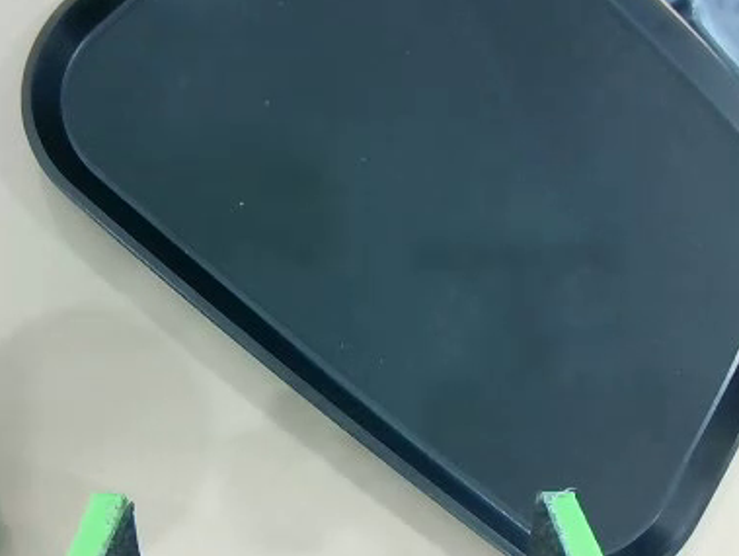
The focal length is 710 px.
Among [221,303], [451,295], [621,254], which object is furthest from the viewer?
[621,254]

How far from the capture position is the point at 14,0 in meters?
0.257

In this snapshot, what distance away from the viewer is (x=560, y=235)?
29.6cm

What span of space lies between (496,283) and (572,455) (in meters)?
0.079

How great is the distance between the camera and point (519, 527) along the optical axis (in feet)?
0.873

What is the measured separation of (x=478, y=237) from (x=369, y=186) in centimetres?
4.9

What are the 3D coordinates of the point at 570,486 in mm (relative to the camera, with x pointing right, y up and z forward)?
(84, -86, 276)

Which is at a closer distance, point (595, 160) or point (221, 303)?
point (221, 303)

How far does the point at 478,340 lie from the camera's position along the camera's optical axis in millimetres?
277

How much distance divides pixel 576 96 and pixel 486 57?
47mm

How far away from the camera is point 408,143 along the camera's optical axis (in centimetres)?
28.5

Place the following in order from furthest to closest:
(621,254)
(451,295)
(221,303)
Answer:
(621,254) → (451,295) → (221,303)

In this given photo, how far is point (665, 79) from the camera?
0.329m

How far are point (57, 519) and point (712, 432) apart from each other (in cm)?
28.2

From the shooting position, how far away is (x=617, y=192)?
1.009ft

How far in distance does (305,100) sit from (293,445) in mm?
136

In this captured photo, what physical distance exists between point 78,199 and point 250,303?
0.241 feet

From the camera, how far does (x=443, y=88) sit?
0.294m

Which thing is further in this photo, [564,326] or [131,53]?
[564,326]

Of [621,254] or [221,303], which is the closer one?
[221,303]

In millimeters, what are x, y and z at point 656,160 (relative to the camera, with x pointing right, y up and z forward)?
(138, 57, 317)

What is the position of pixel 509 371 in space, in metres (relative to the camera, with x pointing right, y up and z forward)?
(0.057, -0.038, 0.278)

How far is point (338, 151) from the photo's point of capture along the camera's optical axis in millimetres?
277
